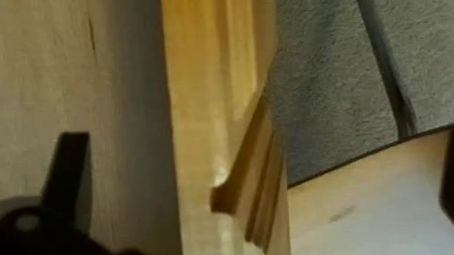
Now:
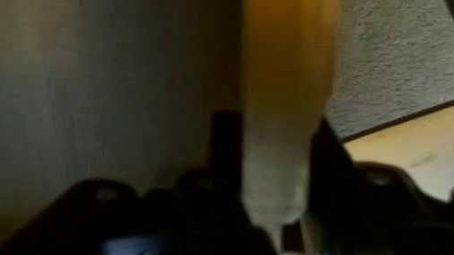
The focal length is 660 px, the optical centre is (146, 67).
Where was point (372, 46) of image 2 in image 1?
[359, 119]
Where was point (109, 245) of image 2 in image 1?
on the gripper
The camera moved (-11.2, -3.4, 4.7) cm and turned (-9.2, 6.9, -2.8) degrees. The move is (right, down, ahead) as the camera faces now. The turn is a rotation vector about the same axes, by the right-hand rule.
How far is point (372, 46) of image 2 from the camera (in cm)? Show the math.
Same point in image 1: (359, 119)
Lens distortion: small
Without the rotation = (359, 119) rotated by (9.2, -6.9, 2.8) degrees = (274, 21)
Parallax in x = 274 - 372 = -98 px
Pixels from centre = 274 - 146 = 128 px
Depth = (focal length * move right - pixels from centre * move ahead) / parallax = (660 * (-11.2) - 128 * 4.7) / (-98) = (-7392 - 601.6) / (-98) = -7993.6 / (-98) = 81.6 cm
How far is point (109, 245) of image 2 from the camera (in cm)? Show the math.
Same point in image 1: it moves with the camera, so can't triangulate
Depth ~ 10.7 cm
